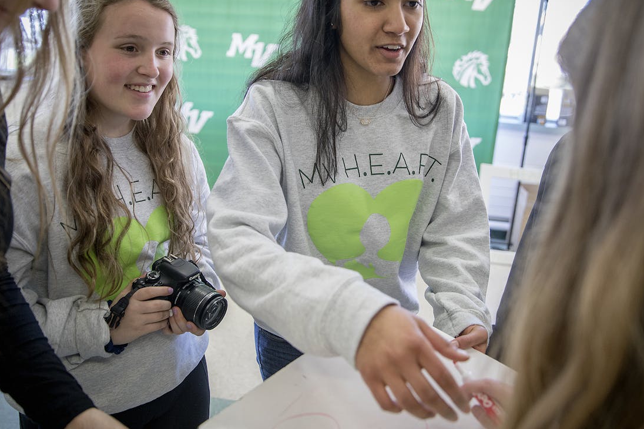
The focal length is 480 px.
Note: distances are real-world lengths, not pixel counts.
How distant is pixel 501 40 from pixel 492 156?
28.4 inches

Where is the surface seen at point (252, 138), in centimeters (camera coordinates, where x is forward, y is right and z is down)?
(92, -13, -14)

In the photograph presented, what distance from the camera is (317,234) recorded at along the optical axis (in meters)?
0.99

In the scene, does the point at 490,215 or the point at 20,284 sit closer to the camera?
the point at 20,284

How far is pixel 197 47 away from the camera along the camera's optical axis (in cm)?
311

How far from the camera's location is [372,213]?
1006mm

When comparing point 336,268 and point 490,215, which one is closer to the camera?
point 336,268

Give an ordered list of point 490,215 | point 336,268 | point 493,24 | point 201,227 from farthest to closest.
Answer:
point 490,215
point 493,24
point 201,227
point 336,268

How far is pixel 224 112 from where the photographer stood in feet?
10.5

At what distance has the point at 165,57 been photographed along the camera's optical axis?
1.22m

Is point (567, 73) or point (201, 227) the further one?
point (201, 227)

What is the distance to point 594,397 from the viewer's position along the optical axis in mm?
387

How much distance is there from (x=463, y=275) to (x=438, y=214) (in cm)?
15

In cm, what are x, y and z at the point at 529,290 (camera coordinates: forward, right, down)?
(46, 20, 7)

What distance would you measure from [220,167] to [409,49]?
2.31 m

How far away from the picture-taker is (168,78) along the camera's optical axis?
1215 mm

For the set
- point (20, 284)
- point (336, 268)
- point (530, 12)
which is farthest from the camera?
point (530, 12)

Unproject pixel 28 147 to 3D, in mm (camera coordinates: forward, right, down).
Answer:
(1046, -618, -142)

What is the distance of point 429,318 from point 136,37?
214 centimetres

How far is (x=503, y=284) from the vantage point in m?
2.21

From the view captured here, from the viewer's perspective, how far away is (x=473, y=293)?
3.14 feet

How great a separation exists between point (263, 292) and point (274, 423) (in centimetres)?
17

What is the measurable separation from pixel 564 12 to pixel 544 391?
13.7ft
